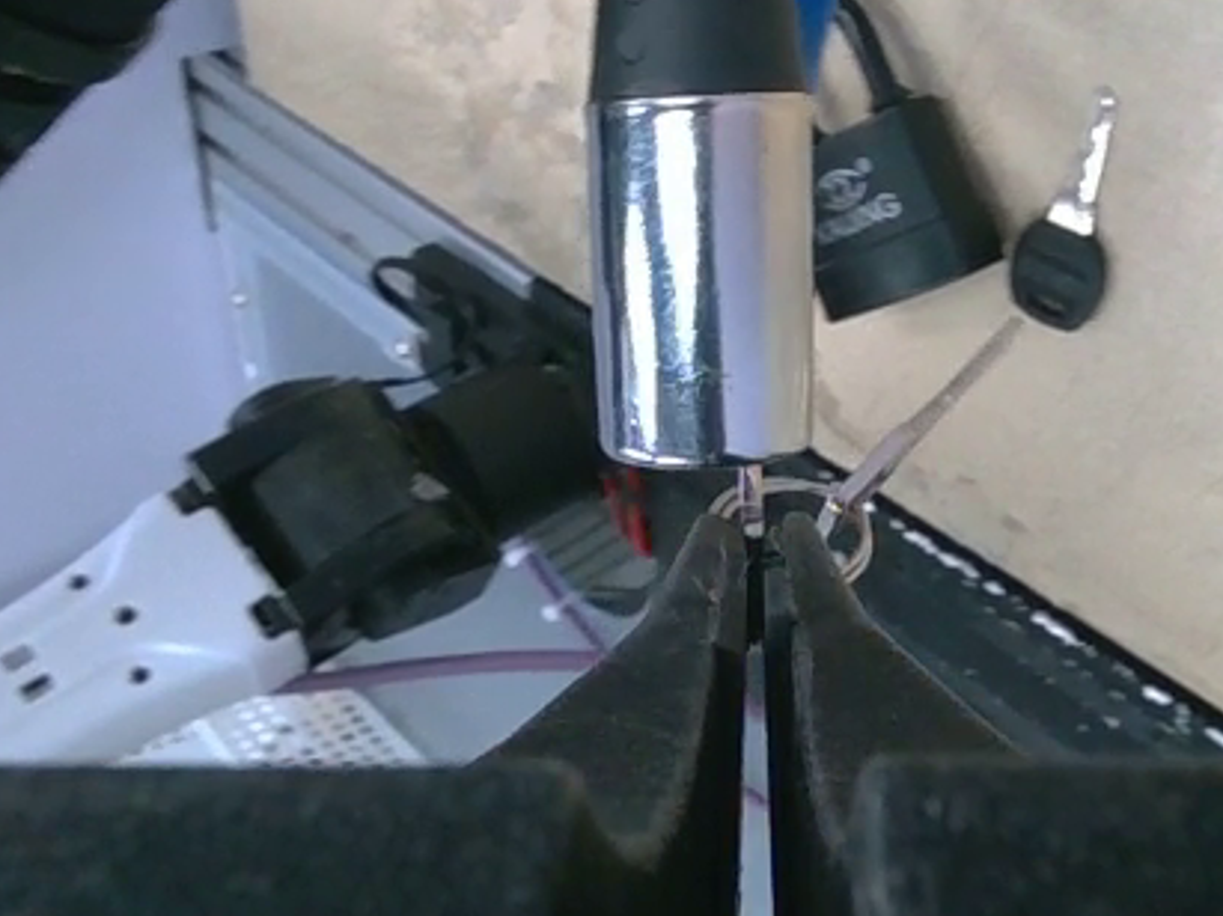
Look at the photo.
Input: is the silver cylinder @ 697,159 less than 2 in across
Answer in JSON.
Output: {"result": true}
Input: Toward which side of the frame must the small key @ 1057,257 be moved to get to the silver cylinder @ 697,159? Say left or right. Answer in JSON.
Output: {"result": "left"}
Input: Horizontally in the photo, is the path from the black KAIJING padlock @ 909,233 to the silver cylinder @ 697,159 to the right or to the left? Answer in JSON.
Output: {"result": "left"}
